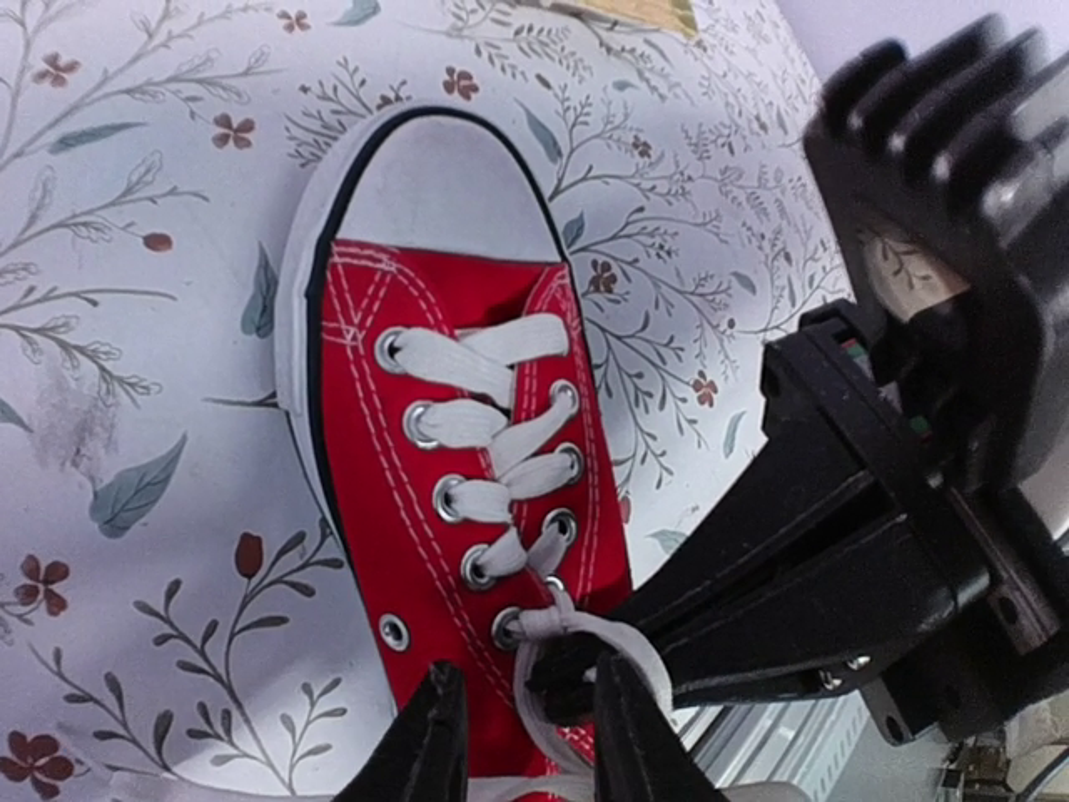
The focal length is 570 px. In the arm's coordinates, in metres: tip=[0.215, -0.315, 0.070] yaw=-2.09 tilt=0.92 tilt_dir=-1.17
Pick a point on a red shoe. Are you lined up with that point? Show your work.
Red shoe: pixel (440, 400)
Going straight down, the gripper lands at: (476, 663)
Error right in the picture ~ -0.008 m
Error up in the picture ~ 0.054 m
Picture right, in the arm's axes = (cos(yaw), sin(yaw)) = (cos(-2.09), sin(-2.09)) = (-0.496, -0.868)
Picture up, in the arm's axes = (-sin(yaw), cos(yaw)) = (0.868, -0.496)
Move = error right * picture right + error up * picture up = -0.008 * (-0.496, -0.868) + 0.054 * (0.868, -0.496) = (0.051, -0.020) m
Goal = tip + move = (0.215, -0.315) + (0.051, -0.020) = (0.266, -0.335) m
Distance to move = sqrt(0.051**2 + (-0.020)**2) = 0.055 m
Lined up (within 0.02 m)? 0.055 >= 0.02, so no
